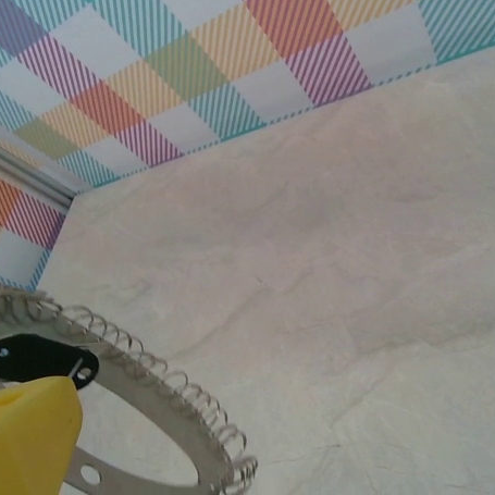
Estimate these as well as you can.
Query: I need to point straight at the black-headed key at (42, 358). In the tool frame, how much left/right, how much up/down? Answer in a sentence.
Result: Move 10.9 centimetres to the left and 5.9 centimetres down.
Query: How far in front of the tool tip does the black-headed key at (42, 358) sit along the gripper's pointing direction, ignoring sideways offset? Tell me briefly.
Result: 7.6 centimetres.
